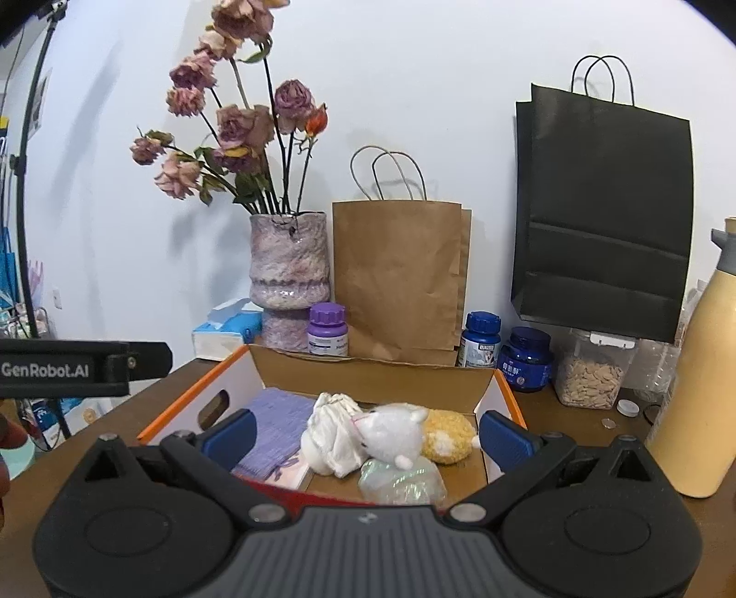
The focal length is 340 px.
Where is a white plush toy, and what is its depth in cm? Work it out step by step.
Position in the image: (391, 433)
Endpoints: (356, 428), (423, 439)
Size in the image = √((423 - 356)² + (439 - 428)²) = 68 px
Real size ≈ 5.4 cm
Distance from the camera = focal length · real size / size in the image = 340 · 5.4 / 68 = 27.0 cm
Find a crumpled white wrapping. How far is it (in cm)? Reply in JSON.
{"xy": [336, 428], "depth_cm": 29.6}
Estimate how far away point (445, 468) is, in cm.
32.6
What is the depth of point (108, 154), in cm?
69.5
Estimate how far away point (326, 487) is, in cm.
29.7
